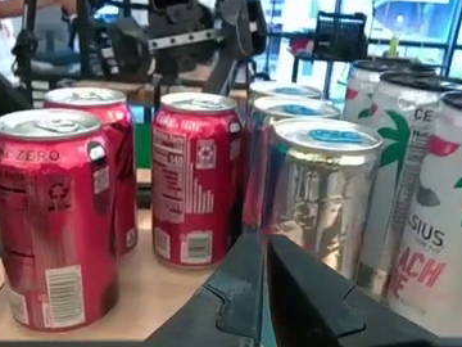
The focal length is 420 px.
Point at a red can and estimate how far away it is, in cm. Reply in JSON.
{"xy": [50, 180], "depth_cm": 20.4}
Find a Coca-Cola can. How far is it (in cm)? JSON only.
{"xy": [102, 102], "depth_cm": 27.1}
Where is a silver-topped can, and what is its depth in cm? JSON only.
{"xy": [276, 108], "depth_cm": 24.0}
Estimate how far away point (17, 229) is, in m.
0.213
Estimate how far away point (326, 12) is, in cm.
381.1
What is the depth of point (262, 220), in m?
0.210
